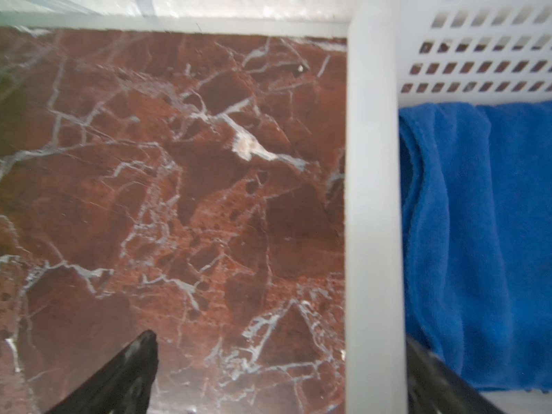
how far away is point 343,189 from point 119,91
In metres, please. Roughly 0.221 metres
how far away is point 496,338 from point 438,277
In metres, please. Roughly 0.044 metres
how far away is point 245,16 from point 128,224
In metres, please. Roughly 0.219 metres
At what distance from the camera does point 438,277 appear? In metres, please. Roughly 0.141 metres
